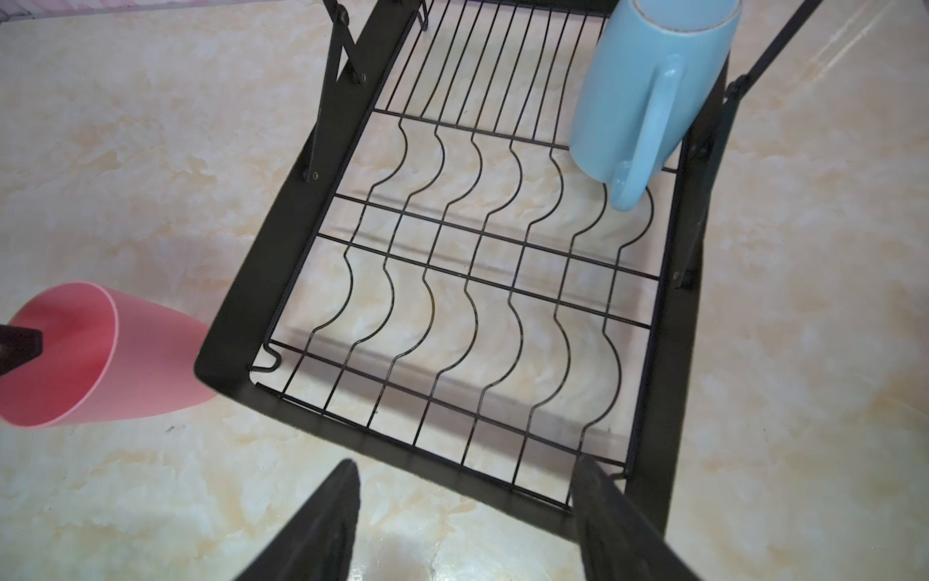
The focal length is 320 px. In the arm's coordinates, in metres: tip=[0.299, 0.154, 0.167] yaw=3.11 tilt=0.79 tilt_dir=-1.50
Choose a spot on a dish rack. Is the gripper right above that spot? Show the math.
Dish rack: pixel (456, 319)
Going straight down, the gripper lands at: (485, 437)
Error right in the image ≈ -0.020 m
Error up in the image ≈ 0.078 m
Image right, in the arm's axes = (cos(yaw), sin(yaw)) = (cos(3.11), sin(3.11)) = (-1.000, 0.032)
Image up, in the arm's axes = (-sin(yaw), cos(yaw)) = (-0.032, -1.000)
Move = error right * image right + error up * image up = -0.020 * (-1.000, 0.032) + 0.078 * (-0.032, -1.000) = (0.018, -0.079) m
New position = tip + move = (0.299, 0.154) + (0.018, -0.079) = (0.317, 0.075) m
Length of the move = sqrt(0.018^2 + (-0.079)^2) = 0.081 m
Lined up (within 0.02 m)? 0.081 >= 0.02, so no
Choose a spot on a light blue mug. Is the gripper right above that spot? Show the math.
Light blue mug: pixel (663, 49)
Going straight down, the gripper lands at: (485, 437)
Error right in the image ≈ 0.105 m
Error up in the image ≈ 0.189 m
Image right, in the arm's axes = (cos(yaw), sin(yaw)) = (cos(3.11), sin(3.11)) = (-1.000, 0.032)
Image up, in the arm's axes = (-sin(yaw), cos(yaw)) = (-0.032, -1.000)
Move = error right * image right + error up * image up = 0.105 * (-1.000, 0.032) + 0.189 * (-0.032, -1.000) = (-0.111, -0.186) m
New position = tip + move = (0.299, 0.154) + (-0.111, -0.186) = (0.188, -0.032) m
Length of the move = sqrt((-0.111)^2 + (-0.186)^2) = 0.217 m
Lined up (within 0.02 m)? 0.217 >= 0.02, so no
